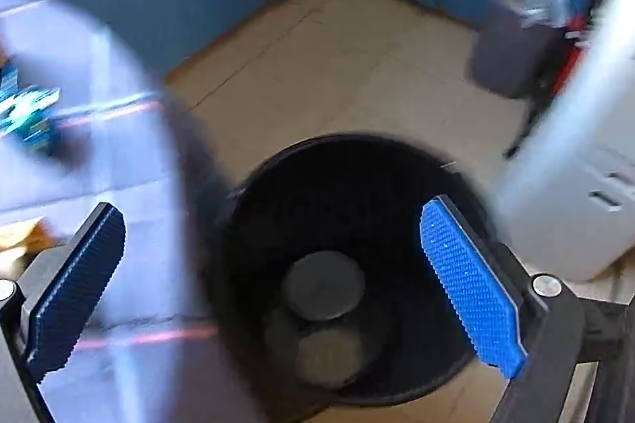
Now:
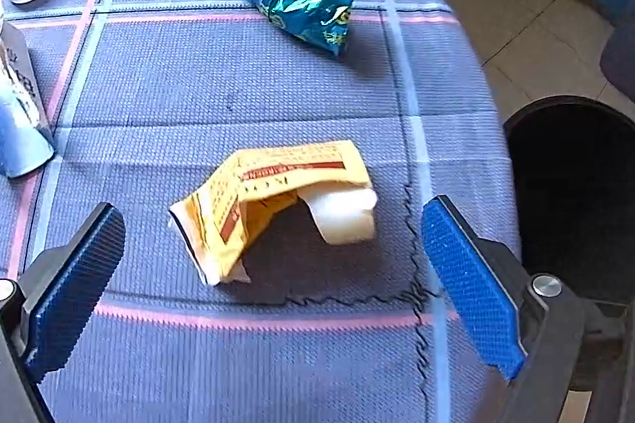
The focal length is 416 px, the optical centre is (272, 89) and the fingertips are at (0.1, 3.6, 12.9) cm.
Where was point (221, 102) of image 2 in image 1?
out of view
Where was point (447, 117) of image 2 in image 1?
[130, 189]
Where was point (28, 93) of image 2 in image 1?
out of view
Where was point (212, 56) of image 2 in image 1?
out of view
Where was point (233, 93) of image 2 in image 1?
out of view
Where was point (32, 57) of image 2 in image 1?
out of view
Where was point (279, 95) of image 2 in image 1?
[12, 191]
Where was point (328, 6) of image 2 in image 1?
[35, 121]
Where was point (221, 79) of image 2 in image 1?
out of view
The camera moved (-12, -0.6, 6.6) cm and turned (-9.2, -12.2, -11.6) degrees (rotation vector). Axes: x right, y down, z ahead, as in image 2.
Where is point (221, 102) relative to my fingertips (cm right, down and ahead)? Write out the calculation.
Same point in image 1: out of view, so can't triangulate
Estimated depth ≈ 18.7 cm
Right of the camera = (x - centre x) * depth / focal length = (221 - 272) * 18.7 / 416 = -2.3 cm
Down from the camera = (y - centre y) * depth / focal length = (102 - 89) * 18.7 / 416 = 0.6 cm
From the fingertips = (right, down, depth) - fingertips = (-2.3, 0.6, 18.7) - (0.1, 3.6, 12.9) = (-2.4, -3.0, 5.8) cm
Between the fingers? no
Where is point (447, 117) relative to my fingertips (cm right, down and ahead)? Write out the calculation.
Same point in image 1: (130, 189)
Lens distortion: too large to triangulate
Estimated depth ≈ 17.8 cm
Right of the camera ≈ 8.0 cm
Down from the camera ≈ 1.3 cm
From the fingertips = (right, down, depth) - fingertips = (8.0, 1.3, 17.8) - (0.1, 3.6, 12.9) = (7.9, -2.3, 4.9) cm
Between the fingers? no
